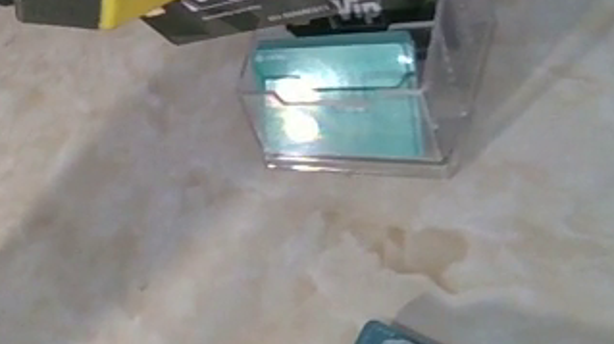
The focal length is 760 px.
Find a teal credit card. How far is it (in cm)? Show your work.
Position in the image: (339, 91)
Endpoints: (335, 36), (341, 157)
Apparent span = √((341 − 335)² + (157 − 36)²) = 121 px
True span ≈ 6.0 cm
Distance from the camera = focal length × true span / apparent span = 760 × 6.0 / 121 = 37.7 cm
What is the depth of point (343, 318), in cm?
33.8
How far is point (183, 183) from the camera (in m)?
0.440
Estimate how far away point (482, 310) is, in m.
0.305
